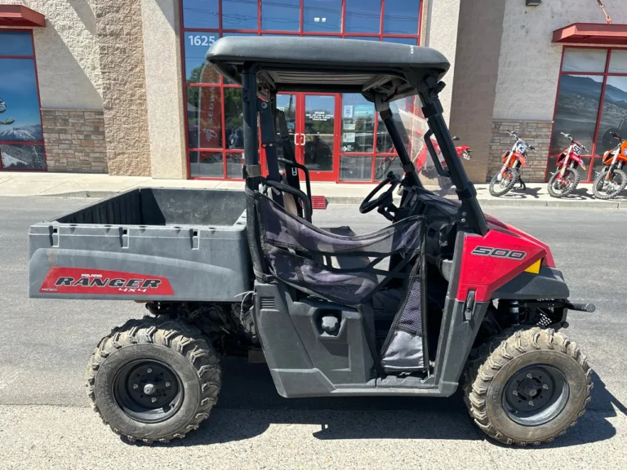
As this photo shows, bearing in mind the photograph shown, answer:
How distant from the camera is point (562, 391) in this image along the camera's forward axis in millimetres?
2744

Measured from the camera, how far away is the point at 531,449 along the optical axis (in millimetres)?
2783

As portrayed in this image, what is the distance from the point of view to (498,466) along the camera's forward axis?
8.63 feet

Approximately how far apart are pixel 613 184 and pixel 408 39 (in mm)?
6728

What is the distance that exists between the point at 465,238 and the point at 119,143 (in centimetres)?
1352

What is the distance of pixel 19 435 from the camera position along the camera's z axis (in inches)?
110

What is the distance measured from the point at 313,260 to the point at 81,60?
47.6ft

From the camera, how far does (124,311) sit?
15.5 feet

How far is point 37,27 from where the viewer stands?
1387cm

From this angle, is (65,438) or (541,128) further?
(541,128)

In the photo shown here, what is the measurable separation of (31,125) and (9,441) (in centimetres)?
1492

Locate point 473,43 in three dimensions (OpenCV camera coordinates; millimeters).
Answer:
(4643, -5570, 13523)

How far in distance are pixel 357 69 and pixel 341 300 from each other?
125 centimetres

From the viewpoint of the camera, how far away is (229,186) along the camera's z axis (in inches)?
512

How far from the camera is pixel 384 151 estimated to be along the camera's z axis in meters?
13.7

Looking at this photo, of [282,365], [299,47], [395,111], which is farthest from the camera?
[395,111]

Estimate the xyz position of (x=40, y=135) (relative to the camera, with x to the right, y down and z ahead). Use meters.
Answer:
(-8.78, -3.22, 14.95)

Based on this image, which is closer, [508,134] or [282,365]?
[282,365]

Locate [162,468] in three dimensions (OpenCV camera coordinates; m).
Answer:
(-0.83, 1.29, 2.56)

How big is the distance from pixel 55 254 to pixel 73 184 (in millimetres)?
11543

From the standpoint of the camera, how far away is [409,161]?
3.71 m

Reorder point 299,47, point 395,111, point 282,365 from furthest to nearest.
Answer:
point 395,111 > point 282,365 > point 299,47

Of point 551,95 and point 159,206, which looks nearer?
point 159,206
